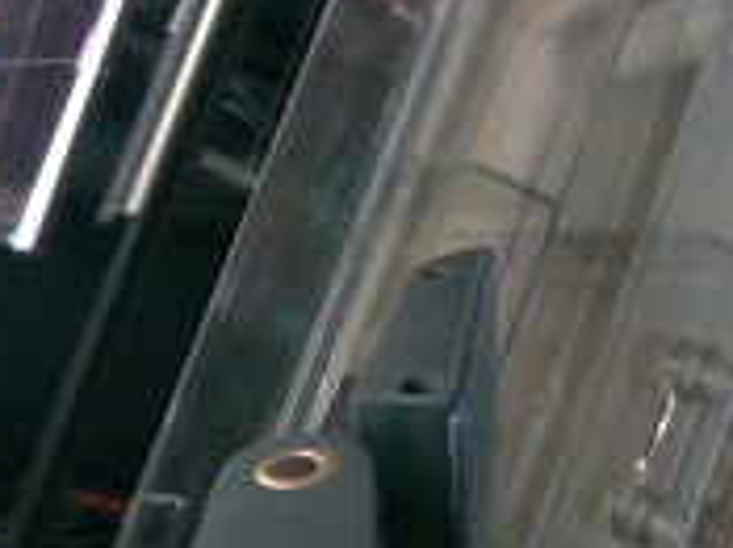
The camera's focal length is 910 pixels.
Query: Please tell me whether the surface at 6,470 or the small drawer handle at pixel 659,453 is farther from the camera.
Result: The surface at 6,470
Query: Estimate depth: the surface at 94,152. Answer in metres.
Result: 1.587 m
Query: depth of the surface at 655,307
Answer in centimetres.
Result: 17.6 cm
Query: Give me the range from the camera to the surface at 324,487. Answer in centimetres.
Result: 7.3 cm
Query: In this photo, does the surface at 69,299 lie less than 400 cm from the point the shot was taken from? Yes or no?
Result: Yes
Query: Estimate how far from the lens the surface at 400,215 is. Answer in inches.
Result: 6.4 in
